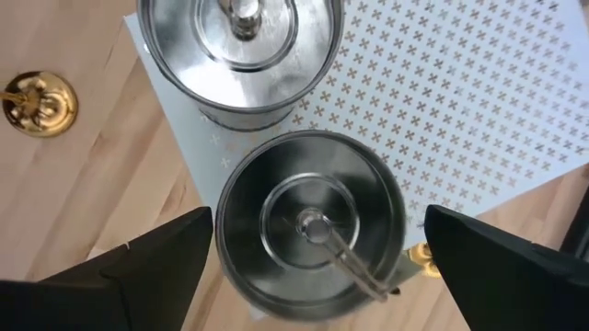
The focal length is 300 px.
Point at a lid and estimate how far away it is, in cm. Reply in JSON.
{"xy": [242, 51], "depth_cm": 11.7}
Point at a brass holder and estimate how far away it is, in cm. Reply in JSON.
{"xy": [40, 100], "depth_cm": 29.3}
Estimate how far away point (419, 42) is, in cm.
21.5
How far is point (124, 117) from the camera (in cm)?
31.7
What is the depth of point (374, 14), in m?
0.209
